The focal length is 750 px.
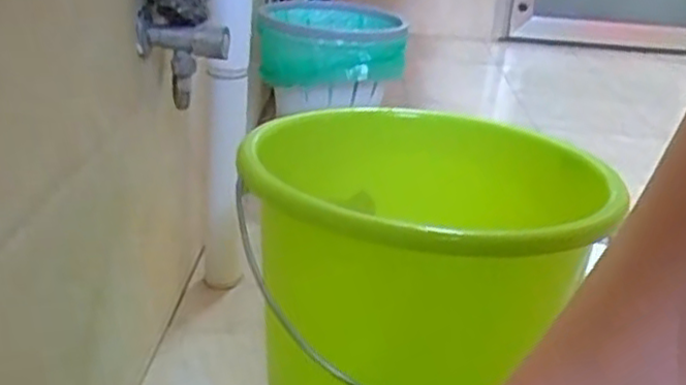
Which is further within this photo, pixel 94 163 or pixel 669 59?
pixel 669 59

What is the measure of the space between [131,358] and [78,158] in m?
0.237

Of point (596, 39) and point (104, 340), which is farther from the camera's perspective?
point (596, 39)

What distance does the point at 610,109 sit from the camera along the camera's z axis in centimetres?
190.1

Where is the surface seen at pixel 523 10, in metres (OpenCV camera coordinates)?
(0.606, -0.611, 2.505)

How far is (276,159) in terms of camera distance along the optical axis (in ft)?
2.221

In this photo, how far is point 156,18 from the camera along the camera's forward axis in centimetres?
69.9

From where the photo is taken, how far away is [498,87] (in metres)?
2.436

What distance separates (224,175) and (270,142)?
19.8cm

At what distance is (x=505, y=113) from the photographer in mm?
2439

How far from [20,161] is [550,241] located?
34.5cm

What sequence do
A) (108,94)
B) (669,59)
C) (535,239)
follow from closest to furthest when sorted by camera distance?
(535,239) < (108,94) < (669,59)

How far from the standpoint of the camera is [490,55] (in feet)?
7.999

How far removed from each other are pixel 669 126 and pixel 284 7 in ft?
3.721

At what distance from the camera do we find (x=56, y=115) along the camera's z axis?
20.89 inches

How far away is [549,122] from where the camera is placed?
1827mm

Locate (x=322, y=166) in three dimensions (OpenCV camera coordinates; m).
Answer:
(-0.019, -0.025, 0.724)

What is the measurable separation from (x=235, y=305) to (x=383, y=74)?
1.654 ft

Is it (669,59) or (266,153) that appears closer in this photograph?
(266,153)

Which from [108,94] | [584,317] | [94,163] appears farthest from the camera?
[108,94]

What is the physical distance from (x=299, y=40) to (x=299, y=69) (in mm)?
50

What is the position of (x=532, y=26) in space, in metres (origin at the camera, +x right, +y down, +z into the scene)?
(0.639, -0.561, 2.514)

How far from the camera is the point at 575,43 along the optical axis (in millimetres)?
2508
